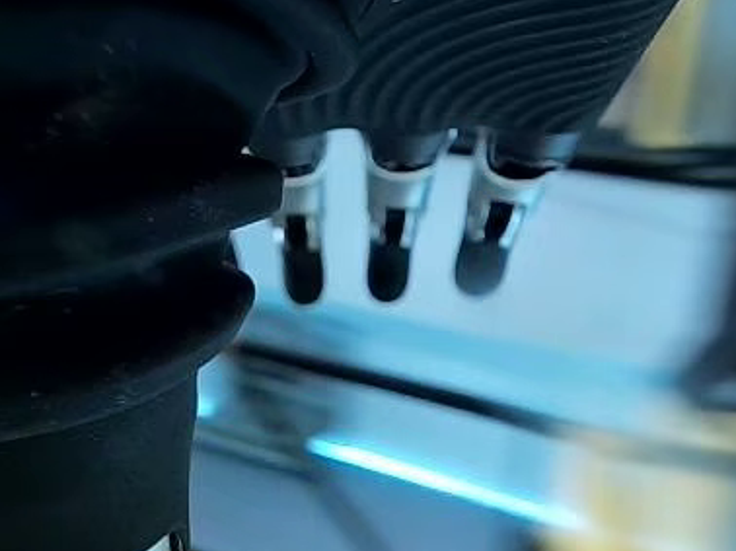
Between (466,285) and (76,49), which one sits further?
(466,285)

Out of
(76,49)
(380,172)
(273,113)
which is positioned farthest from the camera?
(380,172)

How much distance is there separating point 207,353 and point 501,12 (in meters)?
0.056

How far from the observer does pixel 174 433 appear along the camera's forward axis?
69 millimetres

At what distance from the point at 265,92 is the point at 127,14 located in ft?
0.056

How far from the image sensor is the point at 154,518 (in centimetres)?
7.0

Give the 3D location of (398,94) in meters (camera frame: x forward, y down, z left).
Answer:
(0.092, -0.026, -0.004)

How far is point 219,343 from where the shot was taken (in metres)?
0.066

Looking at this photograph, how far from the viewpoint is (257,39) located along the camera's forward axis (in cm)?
5.8

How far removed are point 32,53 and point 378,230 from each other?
14.3 centimetres

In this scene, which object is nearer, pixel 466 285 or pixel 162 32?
pixel 162 32

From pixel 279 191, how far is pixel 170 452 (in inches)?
1.36

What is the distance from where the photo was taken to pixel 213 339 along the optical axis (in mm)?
65

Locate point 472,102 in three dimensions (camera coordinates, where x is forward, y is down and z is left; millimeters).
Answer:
(95, -26, -15)

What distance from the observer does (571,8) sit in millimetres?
82

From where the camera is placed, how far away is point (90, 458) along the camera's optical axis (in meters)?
0.061

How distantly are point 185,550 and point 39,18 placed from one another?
0.067m

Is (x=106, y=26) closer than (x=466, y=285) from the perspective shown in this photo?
Yes

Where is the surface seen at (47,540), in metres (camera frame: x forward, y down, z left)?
(0.060, 0.030, 0.036)

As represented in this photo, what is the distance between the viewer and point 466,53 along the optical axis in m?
0.085

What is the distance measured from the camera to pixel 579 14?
83mm

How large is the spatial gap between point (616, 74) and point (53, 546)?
3.96 inches

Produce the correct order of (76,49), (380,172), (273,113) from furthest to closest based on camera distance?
(380,172)
(273,113)
(76,49)
